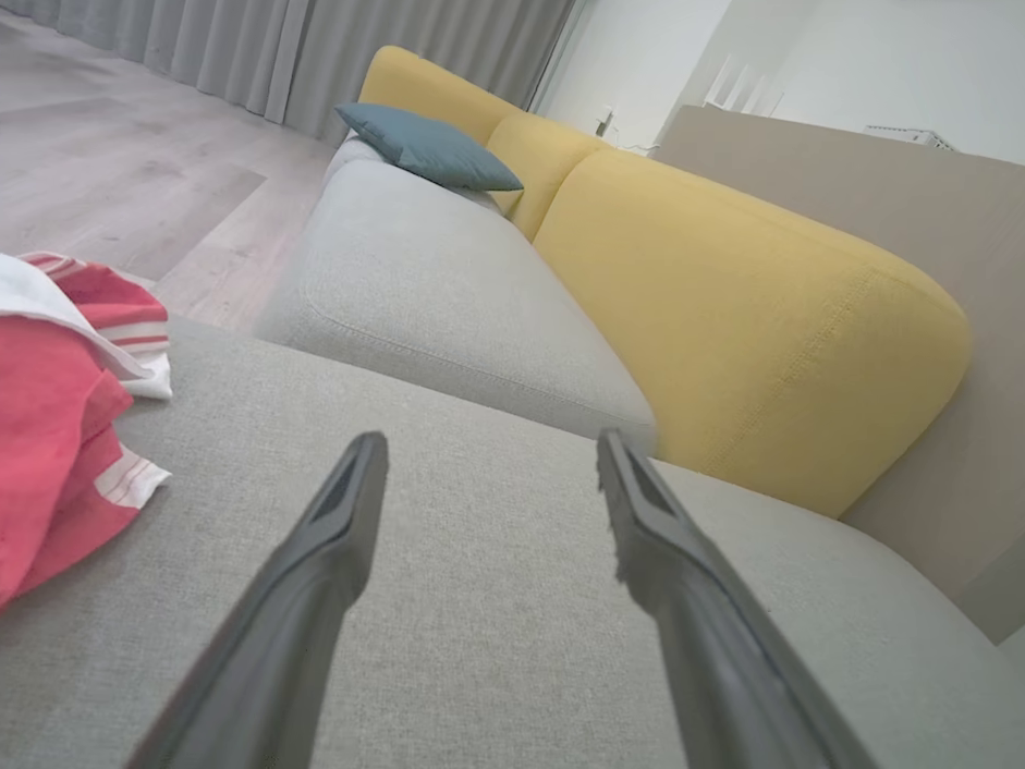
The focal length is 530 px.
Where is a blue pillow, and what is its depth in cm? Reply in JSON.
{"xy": [418, 144], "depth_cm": 158.4}
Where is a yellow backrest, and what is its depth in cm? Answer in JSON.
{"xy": [786, 337], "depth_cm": 69.3}
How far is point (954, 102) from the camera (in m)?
1.15
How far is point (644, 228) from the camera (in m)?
1.09
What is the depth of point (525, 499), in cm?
38.0
